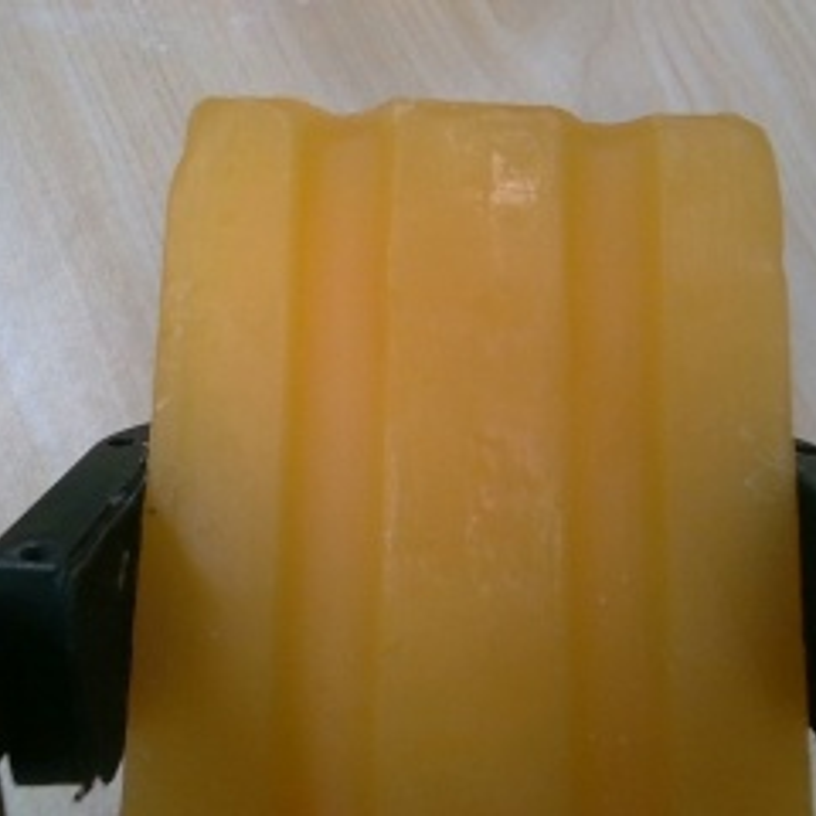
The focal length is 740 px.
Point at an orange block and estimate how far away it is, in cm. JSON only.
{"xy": [470, 477], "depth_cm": 7.4}
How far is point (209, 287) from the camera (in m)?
0.078
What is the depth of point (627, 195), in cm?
8.0
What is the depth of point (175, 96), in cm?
15.5
